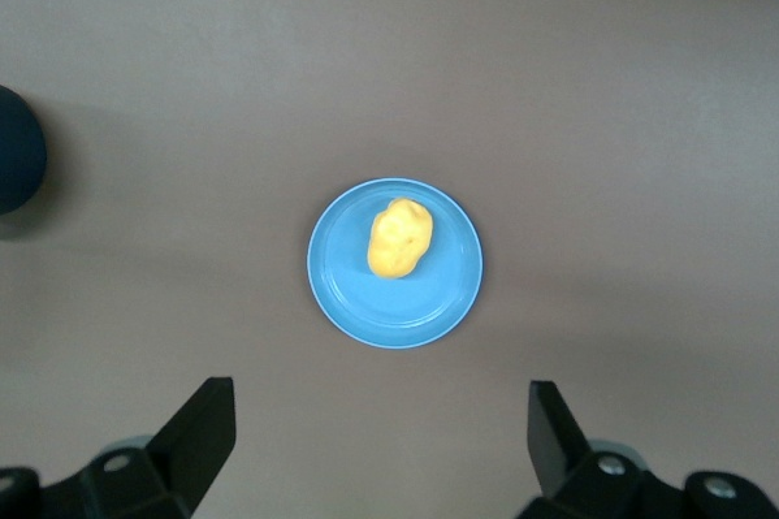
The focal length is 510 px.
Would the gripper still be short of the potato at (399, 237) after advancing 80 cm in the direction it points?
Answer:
No.
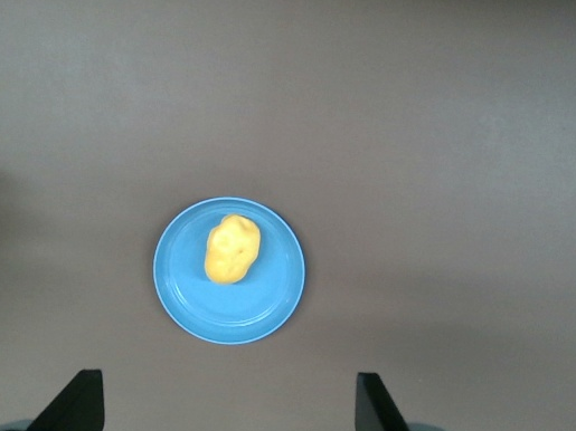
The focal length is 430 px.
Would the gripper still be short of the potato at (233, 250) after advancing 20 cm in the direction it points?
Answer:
Yes.
